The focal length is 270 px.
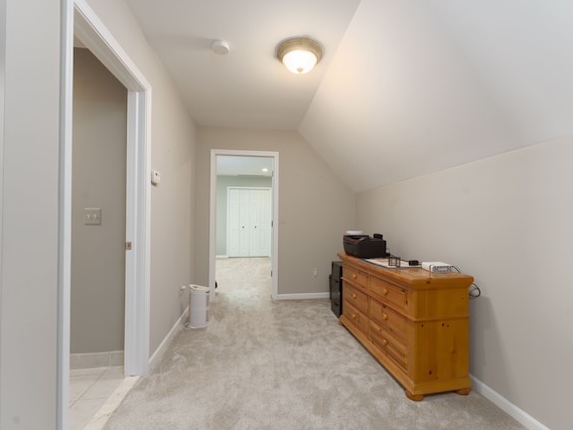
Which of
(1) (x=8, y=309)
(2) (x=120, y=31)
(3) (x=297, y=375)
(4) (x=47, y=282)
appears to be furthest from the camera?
(3) (x=297, y=375)

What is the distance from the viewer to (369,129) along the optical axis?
251 centimetres

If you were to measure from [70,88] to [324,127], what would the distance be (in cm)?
245

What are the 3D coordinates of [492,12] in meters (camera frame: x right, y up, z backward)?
(0.90, 0.88, -1.13)

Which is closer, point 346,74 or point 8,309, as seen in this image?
point 8,309

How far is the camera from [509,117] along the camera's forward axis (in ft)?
4.66

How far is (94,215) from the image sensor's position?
6.85 ft

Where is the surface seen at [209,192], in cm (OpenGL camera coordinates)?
(-104, 30, -378)

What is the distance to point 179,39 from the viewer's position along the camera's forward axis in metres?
2.02

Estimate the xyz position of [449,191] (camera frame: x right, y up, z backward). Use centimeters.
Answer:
(128, 18, -204)

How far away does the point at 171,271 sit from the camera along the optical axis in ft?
8.53

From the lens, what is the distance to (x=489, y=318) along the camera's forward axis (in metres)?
1.65

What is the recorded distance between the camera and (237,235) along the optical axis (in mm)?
7846

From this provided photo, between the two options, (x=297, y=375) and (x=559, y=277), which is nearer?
(x=559, y=277)

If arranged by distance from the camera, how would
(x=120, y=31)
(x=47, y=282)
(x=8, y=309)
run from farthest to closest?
1. (x=120, y=31)
2. (x=47, y=282)
3. (x=8, y=309)

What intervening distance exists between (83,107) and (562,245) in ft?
10.2

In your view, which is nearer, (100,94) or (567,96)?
(567,96)

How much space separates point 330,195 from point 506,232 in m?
2.53

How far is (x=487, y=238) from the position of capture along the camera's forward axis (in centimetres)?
168

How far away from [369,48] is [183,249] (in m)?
2.63

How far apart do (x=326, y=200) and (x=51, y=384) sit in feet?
10.9

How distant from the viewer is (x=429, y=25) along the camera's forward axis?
1384 millimetres

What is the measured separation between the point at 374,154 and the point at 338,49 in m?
1.11
